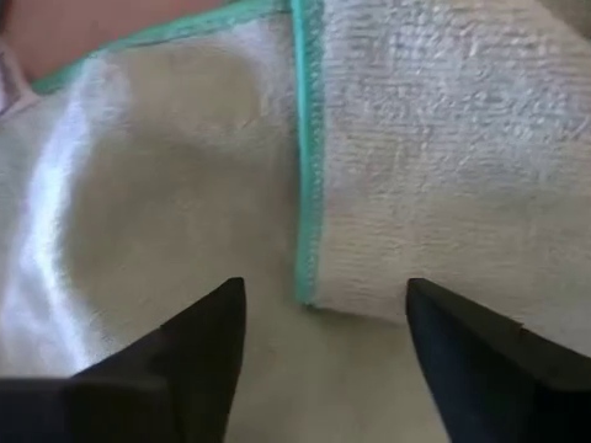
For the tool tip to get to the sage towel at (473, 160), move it 0.034 m to the right, 0.037 m up and 0.001 m forward.
